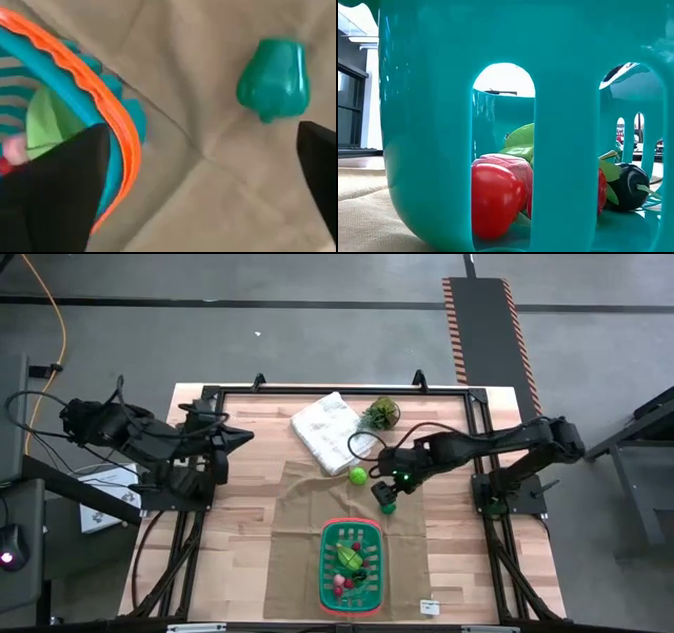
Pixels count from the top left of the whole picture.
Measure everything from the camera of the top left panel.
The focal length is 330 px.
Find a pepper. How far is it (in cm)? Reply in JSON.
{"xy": [273, 79], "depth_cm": 20.4}
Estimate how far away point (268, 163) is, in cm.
25.8
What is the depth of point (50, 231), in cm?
6.7
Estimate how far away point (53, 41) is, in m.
0.21
